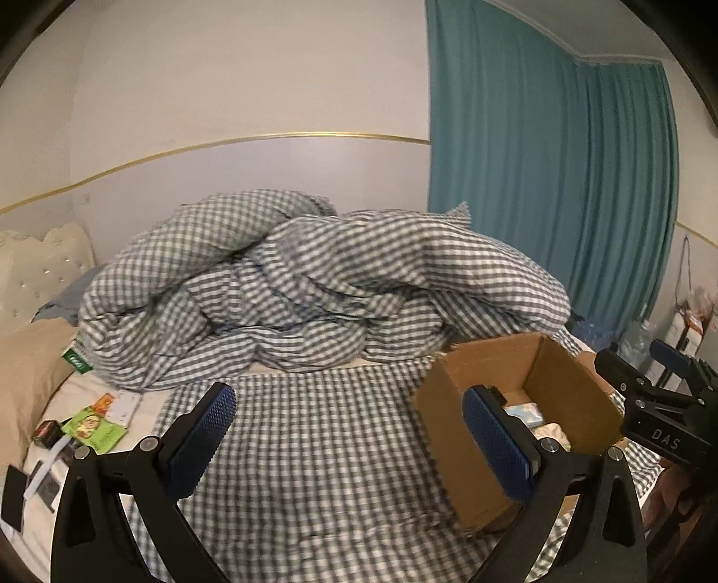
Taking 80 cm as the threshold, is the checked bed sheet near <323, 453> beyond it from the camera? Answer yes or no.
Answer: No.
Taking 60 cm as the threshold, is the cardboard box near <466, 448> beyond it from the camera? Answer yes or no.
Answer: No.
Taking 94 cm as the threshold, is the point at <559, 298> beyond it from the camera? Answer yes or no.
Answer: No.
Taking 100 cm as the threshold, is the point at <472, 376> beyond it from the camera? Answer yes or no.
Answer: No.
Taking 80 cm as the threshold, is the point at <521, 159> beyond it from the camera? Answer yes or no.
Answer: Yes.
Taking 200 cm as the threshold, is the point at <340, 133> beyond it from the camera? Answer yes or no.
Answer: No.
